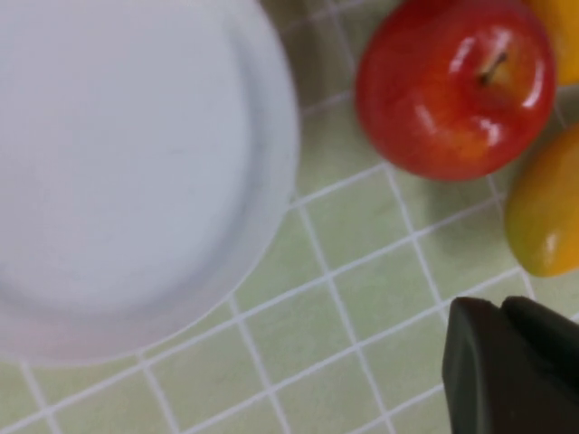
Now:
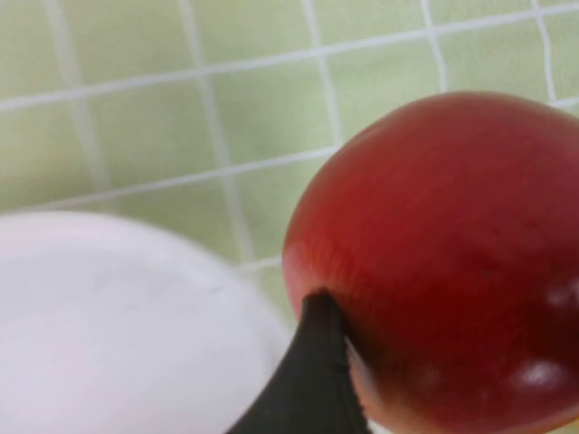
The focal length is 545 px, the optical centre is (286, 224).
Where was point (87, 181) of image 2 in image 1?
out of view
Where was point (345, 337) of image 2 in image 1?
on the gripper
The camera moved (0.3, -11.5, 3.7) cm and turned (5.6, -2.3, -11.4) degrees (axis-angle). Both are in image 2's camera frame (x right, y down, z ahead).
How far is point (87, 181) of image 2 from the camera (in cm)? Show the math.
Match in image 1: out of view, so can't triangulate
Depth by eye ≈ 21.4 cm
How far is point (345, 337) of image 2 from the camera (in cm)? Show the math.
Match in image 1: it moves with the camera, so can't triangulate
Depth by eye ≈ 9.2 cm
